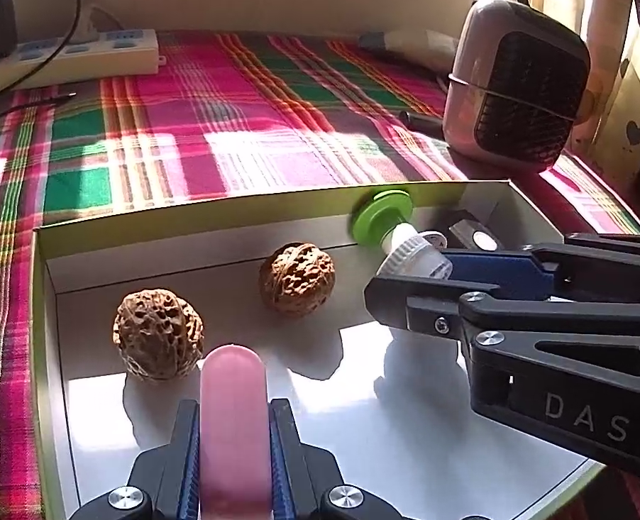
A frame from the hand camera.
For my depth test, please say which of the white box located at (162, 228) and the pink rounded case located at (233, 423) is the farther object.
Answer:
The white box lies farther out.
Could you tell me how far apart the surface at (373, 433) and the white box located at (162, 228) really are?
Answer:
My estimate is 10.7 centimetres.
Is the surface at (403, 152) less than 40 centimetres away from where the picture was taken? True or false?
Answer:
true
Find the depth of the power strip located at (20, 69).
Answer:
Maybe 27.6 centimetres.
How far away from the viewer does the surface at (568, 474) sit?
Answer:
Its depth is about 14.8 centimetres.
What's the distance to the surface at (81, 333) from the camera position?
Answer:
It's about 14.0 centimetres away.
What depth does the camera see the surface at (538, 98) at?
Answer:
Its depth is about 28.9 centimetres.
